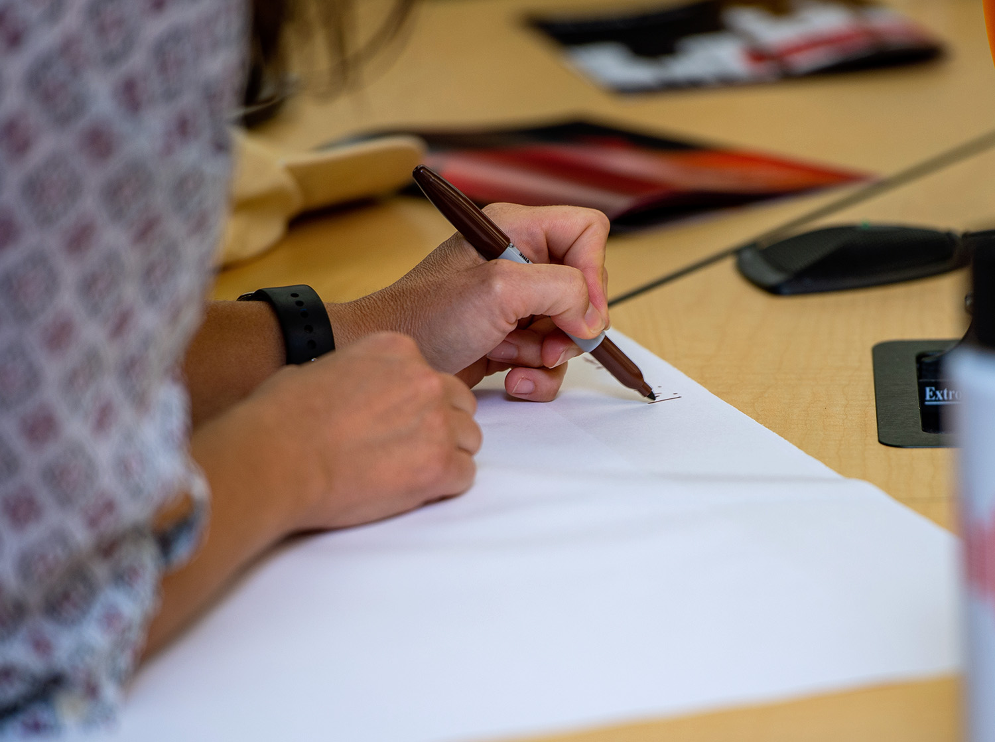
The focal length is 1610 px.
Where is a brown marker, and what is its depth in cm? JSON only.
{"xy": [509, 251], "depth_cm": 67.7}
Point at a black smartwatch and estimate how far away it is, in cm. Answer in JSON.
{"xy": [298, 320], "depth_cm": 68.2}
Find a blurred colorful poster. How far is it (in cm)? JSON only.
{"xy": [617, 172], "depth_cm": 92.5}
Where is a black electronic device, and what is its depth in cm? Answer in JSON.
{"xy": [852, 258], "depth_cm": 79.7}
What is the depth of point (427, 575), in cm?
55.8
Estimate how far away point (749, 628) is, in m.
0.531
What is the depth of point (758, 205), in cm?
89.9
